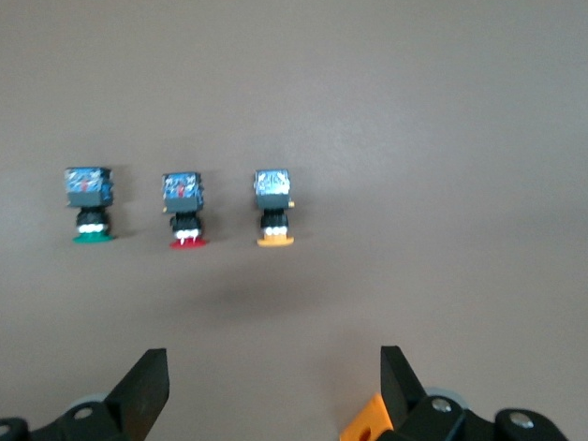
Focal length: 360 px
From where the picture was taken, the yellow button located at (274, 221) is about 37.5 centimeters away.
From the lens, the spot at pixel (421, 183) is about 40.1 centimeters away.
The real-world distance between the spot at pixel (41, 192) and the yellow button located at (274, 221) is approximately 25.8 centimeters.
From the viewpoint of this photo, the spot at pixel (97, 271) is 40.5 centimeters away.
The direct distance between the spot at pixel (211, 364) and the spot at pixel (330, 158) works out to 27.2 centimeters.
From the viewpoint of this photo, the spot at pixel (71, 197) is 36.8 centimeters away.
From where the picture was taken, the spot at pixel (41, 192) is about 39.5 centimeters away.
The spot at pixel (330, 158) sits 39.7 centimeters from the camera.
